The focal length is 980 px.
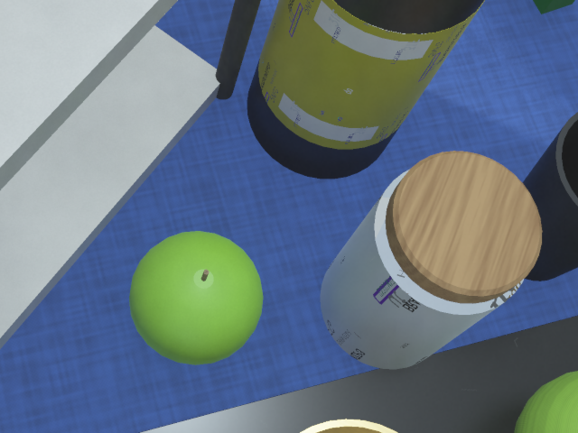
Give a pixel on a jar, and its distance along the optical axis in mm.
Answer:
[431, 259], 413 mm

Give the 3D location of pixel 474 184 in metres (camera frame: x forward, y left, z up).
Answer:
(0.430, -0.081, 0.014)

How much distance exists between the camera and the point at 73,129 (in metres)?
0.526

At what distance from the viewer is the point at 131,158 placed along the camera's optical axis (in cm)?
52.7

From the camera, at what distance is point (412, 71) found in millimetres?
458

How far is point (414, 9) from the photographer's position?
0.407 m

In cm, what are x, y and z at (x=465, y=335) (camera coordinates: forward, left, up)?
(54.6, -9.7, -6.6)

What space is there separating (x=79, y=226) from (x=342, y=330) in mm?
147

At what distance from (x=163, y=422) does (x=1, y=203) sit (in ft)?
0.461

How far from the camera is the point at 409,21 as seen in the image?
1.360 feet

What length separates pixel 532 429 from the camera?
483 mm

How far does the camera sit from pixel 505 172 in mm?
436

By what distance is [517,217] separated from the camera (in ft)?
1.406

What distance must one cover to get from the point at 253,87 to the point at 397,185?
15.0 centimetres

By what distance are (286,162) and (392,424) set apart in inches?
6.11

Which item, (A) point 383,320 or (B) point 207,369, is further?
(B) point 207,369

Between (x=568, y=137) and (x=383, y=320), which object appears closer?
(x=383, y=320)
